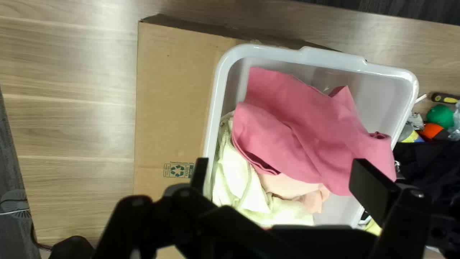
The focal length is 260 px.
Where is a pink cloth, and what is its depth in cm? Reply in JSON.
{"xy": [300, 136], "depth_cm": 34.3}
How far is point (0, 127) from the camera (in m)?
1.400
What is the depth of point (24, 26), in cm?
56.2
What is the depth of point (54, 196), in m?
0.747
